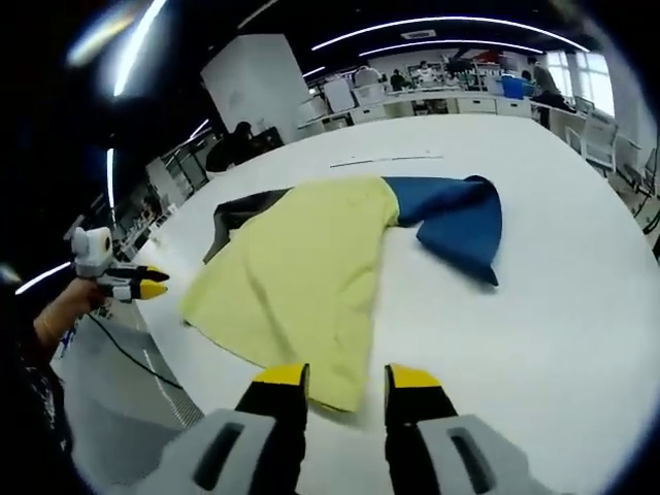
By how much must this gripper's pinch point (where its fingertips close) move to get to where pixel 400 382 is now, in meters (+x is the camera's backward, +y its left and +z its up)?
(0.041, -0.016, 0.001)

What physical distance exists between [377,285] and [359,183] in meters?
0.24

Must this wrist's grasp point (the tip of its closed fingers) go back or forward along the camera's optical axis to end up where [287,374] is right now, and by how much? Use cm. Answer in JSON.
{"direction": "back", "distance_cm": 3.8}

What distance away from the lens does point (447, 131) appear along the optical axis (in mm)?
536

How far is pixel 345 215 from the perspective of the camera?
0.32 m

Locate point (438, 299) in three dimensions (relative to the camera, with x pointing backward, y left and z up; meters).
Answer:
(-0.183, -0.089, -0.033)

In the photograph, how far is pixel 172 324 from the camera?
29.1cm

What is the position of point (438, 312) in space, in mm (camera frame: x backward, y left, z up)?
(-174, -85, -43)

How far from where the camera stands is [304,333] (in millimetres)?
201

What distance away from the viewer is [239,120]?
2.32m

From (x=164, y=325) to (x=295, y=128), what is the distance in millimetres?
2939

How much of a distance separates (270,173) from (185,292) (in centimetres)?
55.8

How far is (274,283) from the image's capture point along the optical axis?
268mm

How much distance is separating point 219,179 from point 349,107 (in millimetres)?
1625

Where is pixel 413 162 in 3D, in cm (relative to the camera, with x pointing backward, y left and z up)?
(-41.4, -15.3, 21.7)

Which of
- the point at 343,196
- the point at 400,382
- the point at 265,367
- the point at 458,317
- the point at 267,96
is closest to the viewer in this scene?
the point at 400,382

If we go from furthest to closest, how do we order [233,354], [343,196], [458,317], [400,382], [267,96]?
[267,96] > [343,196] > [233,354] > [458,317] > [400,382]

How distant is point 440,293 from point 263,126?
3037 millimetres

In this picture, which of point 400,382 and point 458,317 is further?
point 458,317

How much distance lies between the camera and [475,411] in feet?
0.34

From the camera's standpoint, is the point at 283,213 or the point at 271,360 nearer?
the point at 271,360

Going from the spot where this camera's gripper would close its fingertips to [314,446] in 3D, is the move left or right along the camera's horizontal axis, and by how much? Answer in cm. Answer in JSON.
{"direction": "left", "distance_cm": 3.3}

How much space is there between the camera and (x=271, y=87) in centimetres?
205.5

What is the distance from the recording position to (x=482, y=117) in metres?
0.61

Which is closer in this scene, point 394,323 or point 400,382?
point 400,382

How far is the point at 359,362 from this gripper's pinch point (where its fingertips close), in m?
0.04

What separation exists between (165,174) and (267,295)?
6.55 metres
